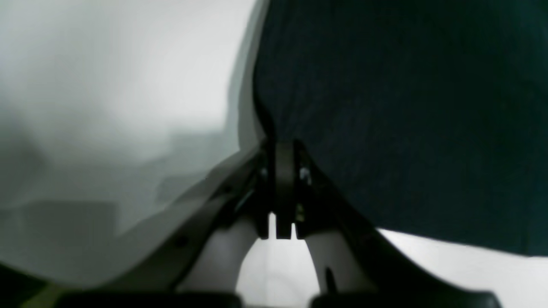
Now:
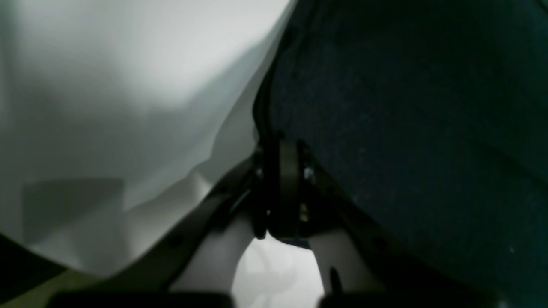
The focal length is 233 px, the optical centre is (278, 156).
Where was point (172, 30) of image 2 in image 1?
out of view
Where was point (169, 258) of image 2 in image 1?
on the gripper
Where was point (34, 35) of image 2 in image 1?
out of view
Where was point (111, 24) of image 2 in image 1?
out of view
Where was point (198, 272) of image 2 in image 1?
on the gripper
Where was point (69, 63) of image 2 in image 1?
out of view
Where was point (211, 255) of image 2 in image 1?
on the gripper
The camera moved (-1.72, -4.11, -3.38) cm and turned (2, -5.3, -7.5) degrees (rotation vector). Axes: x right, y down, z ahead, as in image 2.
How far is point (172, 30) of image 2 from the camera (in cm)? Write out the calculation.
Same point in image 1: out of view, so can't triangulate
Depth ≈ 13.4 cm
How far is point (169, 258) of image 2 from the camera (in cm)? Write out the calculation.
Same point in image 1: it moves with the camera, so can't triangulate
Depth ≈ 5.6 cm
